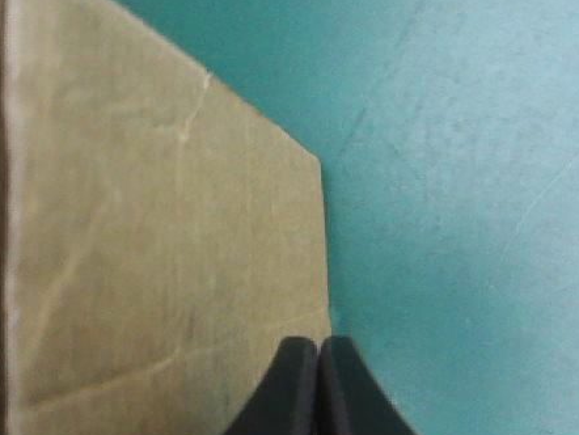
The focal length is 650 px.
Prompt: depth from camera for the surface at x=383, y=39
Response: ~25.2cm

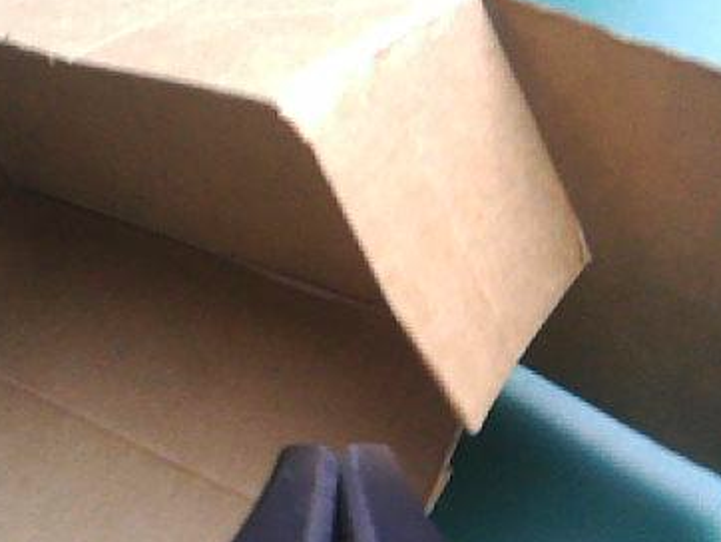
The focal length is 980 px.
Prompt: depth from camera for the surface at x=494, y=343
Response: ~28.9cm

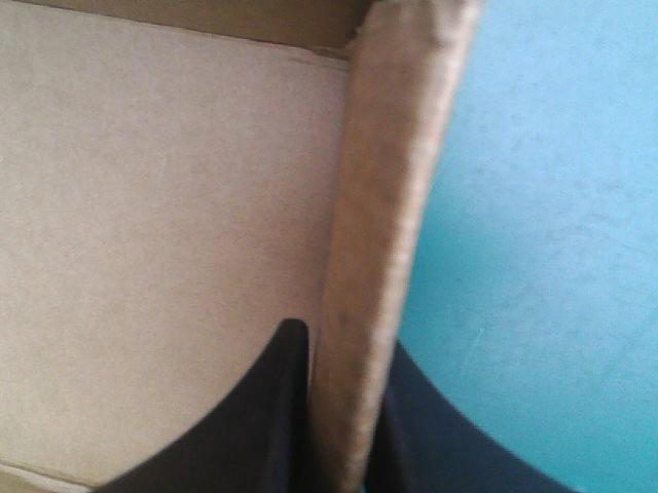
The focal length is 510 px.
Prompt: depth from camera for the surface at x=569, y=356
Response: ~16.7cm

